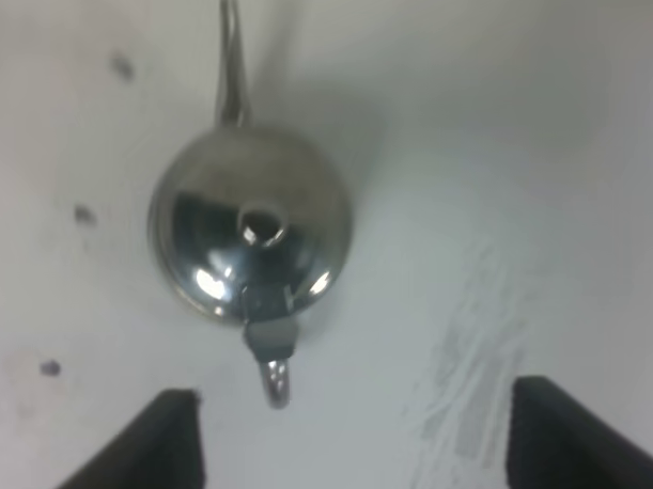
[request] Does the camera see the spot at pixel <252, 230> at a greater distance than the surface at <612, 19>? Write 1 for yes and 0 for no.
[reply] 0
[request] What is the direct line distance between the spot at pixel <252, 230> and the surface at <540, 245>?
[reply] 7.5 in
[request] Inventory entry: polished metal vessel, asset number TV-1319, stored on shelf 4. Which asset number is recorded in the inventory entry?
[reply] TV-1319
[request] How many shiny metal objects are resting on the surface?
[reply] One
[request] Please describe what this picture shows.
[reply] A shiny, rounded metal object with a narrow projection on either side rests on a pale, marked surface, with two dark, blurred shapes at the bottom edge of the view.
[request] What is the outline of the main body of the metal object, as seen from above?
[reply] Round
